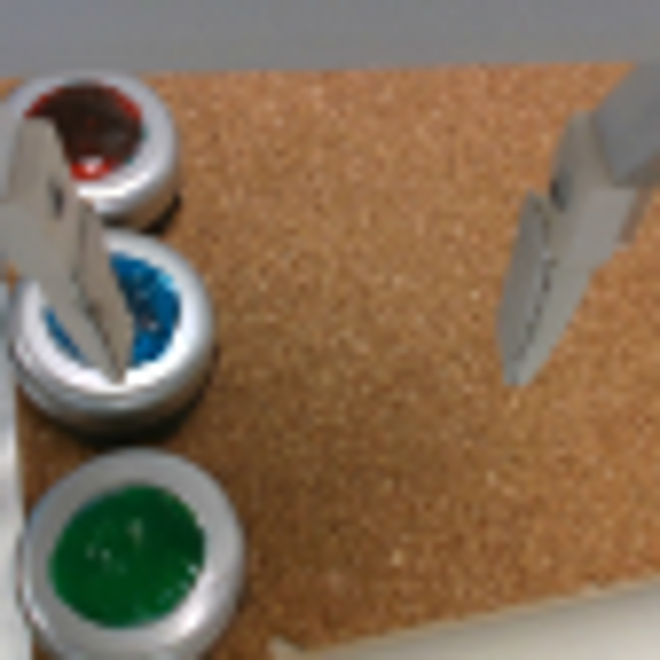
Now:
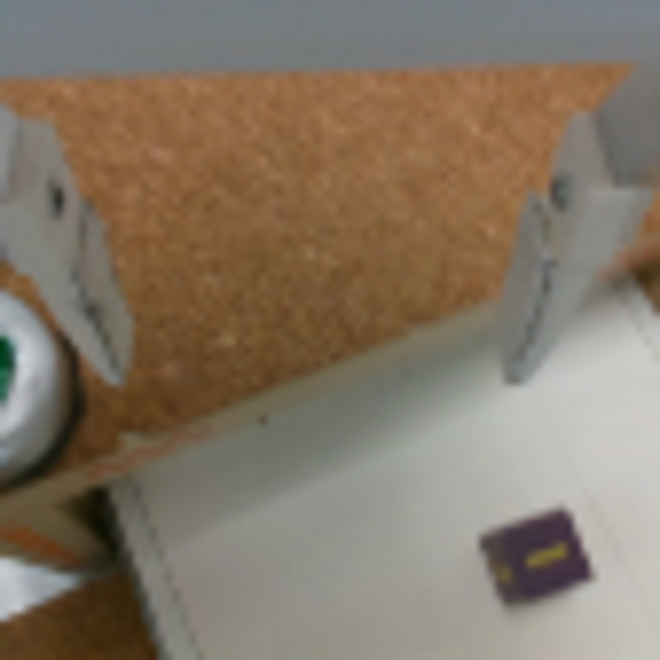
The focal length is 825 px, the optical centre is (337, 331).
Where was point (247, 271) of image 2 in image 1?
[427, 487]
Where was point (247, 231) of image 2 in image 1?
[433, 445]
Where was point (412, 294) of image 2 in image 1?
[593, 549]
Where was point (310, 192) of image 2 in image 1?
[501, 416]
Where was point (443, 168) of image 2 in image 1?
[638, 419]
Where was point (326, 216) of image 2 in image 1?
[513, 444]
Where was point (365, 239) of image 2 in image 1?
[550, 478]
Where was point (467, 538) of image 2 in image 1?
out of view
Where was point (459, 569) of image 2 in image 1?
out of view
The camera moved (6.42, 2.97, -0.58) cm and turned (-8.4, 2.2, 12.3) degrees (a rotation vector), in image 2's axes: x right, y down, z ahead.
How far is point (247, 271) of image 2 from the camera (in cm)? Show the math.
Same point in image 1: (427, 487)
Lens distortion: small
Corrected for the turn = (427, 487) rotated by (8.4, -2.2, -12.3) degrees = (412, 346)
Parallax in x = 412 - 247 = 165 px
Pixels from centre = 412 - 337 = 75 px
Depth = (focal length * move right - pixels from centre * move ahead) / parallax = (825 * 6.42 - 75 * (-0.58)) / 165 = (5296.5 - (-43.5)) / 165 = 5340 / 165 = 32.4 cm
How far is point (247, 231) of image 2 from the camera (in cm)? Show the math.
Same point in image 1: (433, 445)
Lens distortion: small
Corrected for the turn = (433, 445) rotated by (8.4, -2.2, -12.3) degrees = (410, 305)
Parallax in x = 410 - 247 = 163 px
Pixels from centre = 410 - 337 = 73 px
Depth = (focal length * move right - pixels from centre * move ahead) / parallax = (825 * 6.42 - 73 * (-0.58)) / 163 = (5296.5 - (-42.34)) / 163 = 5338.84 / 163 = 32.8 cm
